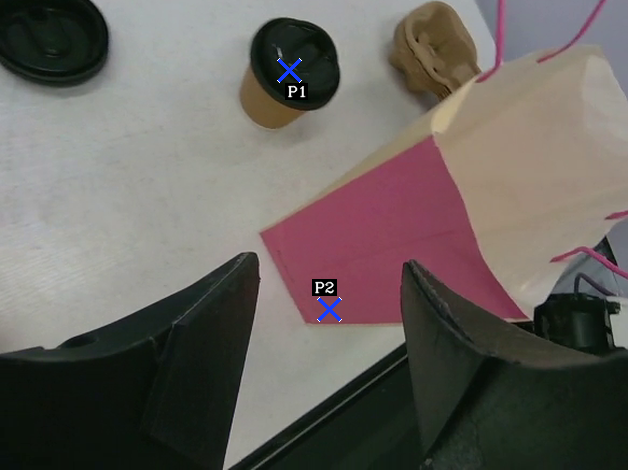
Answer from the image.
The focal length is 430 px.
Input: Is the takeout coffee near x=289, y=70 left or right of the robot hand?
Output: Left, judging by the image.
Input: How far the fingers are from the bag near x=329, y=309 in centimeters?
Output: The bag near x=329, y=309 is 24.4cm away.
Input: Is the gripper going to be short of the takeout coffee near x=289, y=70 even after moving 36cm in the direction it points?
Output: no
